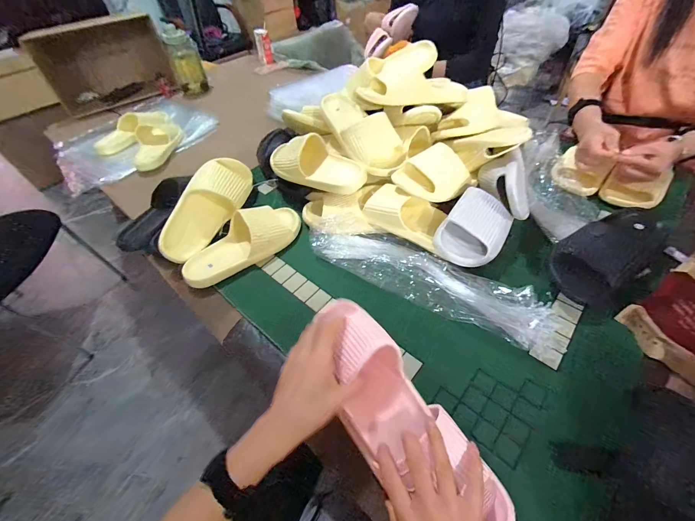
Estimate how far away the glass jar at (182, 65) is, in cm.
115.5
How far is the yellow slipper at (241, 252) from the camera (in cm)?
59.5
